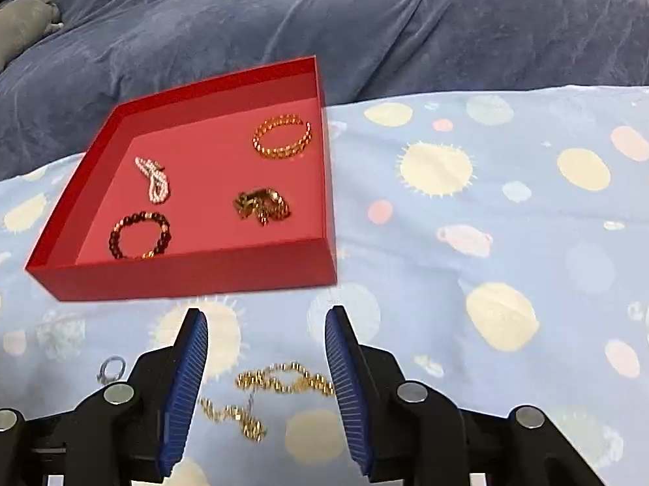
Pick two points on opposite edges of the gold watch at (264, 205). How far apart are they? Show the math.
Real size: about 4.1 cm
Endpoints: (237, 214), (284, 200)
Size in pixels = sqrt((284 - 237)^2 + (214 - 200)^2) = 49 px
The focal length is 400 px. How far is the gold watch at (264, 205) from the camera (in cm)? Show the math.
Distance = focal length * real size / size in pixels = 400 * 4.1 / 49 = 33.5 cm
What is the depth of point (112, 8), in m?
1.08
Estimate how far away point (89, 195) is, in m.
0.38
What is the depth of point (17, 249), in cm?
38.1
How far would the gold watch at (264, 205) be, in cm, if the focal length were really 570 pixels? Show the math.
Distance = focal length * real size / size in pixels = 570 * 4.1 / 49 = 47.7 cm
